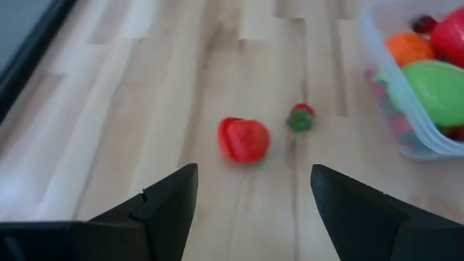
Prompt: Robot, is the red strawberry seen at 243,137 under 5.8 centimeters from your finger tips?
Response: no

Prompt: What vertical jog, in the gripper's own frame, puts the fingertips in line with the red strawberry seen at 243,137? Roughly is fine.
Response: down by 2 centimeters

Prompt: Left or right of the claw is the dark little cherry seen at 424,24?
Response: right

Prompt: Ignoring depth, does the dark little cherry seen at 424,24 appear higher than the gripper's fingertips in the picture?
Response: yes

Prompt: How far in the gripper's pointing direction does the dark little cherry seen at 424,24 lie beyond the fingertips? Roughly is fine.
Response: 17 centimeters

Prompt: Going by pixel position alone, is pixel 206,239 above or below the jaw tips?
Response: below

